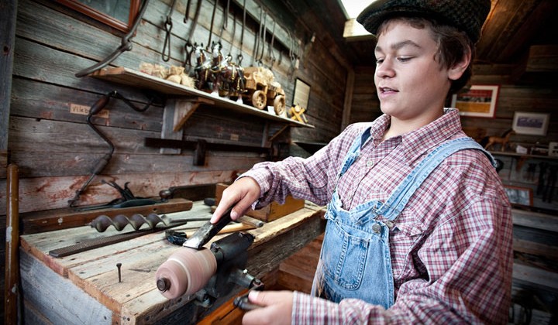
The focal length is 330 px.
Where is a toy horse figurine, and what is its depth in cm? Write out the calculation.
Pixel: (226, 74)
Edges: (214, 43), (240, 103)
Span in the image = sqrt((240 - 214)^2 + (103 - 43)^2) = 65 px
Real span: about 27.7 cm
Depth = focal length * real span / span in the image = 330 * 27.7 / 65 = 140.6 cm
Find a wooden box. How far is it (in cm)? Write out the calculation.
Pixel: (270, 208)
Edges: (216, 197), (302, 207)
Span in the image = sqrt((302 - 216)^2 + (207 - 197)^2) = 87 px
Real span: about 35.0 cm
Depth = focal length * real span / span in the image = 330 * 35.0 / 87 = 132.8 cm
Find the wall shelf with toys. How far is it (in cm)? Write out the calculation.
Pixel: (188, 103)
Edges: (91, 75), (314, 128)
Span in the image = sqrt((314 - 91)^2 + (128 - 75)^2) = 229 px
Real span: about 90.7 cm
Depth = focal length * real span / span in the image = 330 * 90.7 / 229 = 130.7 cm
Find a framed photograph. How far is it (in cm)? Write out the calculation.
Pixel: (477, 101)
Edges: (451, 105), (497, 97)
Span in the image = sqrt((497 - 451)^2 + (105 - 97)^2) = 47 px
Real span: about 39.6 cm
Depth = focal length * real span / span in the image = 330 * 39.6 / 47 = 278.0 cm
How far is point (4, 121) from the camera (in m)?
0.913
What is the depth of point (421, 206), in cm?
65.4
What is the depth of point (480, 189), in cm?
61.4
